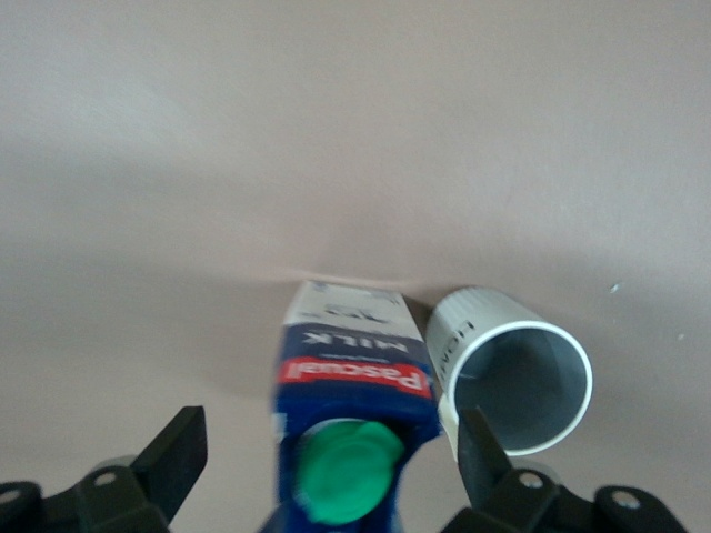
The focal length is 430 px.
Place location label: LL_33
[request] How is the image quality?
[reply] The photo is a little soft and dim, but the main objects are clear.
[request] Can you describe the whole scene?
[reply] A blue and white carton with a red band and a green cap is next to an open white cup with dark lettering on its side. Both are on a plain, pale surface. Two black gripper fingers reach in from the bottom of the photo.
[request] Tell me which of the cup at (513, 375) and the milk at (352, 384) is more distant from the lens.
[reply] The cup
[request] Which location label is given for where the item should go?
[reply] LL_33
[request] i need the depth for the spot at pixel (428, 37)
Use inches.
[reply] 11.5 inches
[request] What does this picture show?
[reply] A blue and white carton with a green cap and a white cup sit on a pale surface, with black gripper fingers at the bottom of the view.
